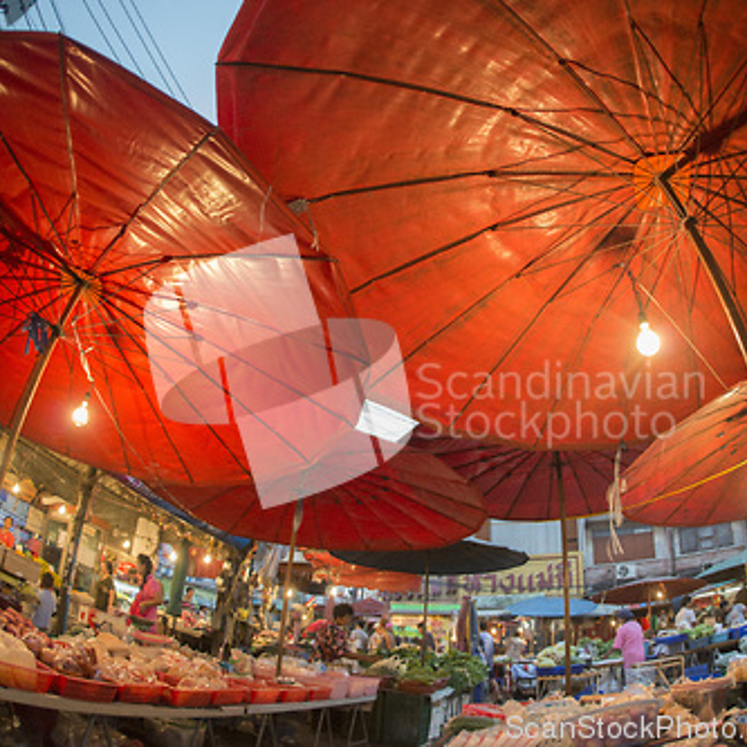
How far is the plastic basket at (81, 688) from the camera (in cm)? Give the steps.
Edges: (54, 683), (116, 694)
True size ~ 33.5 cm
Apparent size = sqrt((116 - 54)**2 + (694 - 683)**2) = 63 px
Focal length ~ 580 px
Distance = focal length * true size / apparent size = 580 * 33.5 / 63 = 308.4 cm
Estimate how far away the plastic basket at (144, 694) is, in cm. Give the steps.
Edges: (117, 692), (164, 692)
True size ~ 27.6 cm
Apparent size = 164 - 117 = 47 px
Distance = focal length * true size / apparent size = 580 * 27.6 / 47 = 340.6 cm
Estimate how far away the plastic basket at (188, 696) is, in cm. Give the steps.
Edges: (164, 696), (211, 698)
True size ~ 30.3 cm
Apparent size = sqrt((211 - 164)**2 + (698 - 696)**2) = 47 px
Distance = focal length * true size / apparent size = 580 * 30.3 / 47 = 373.9 cm
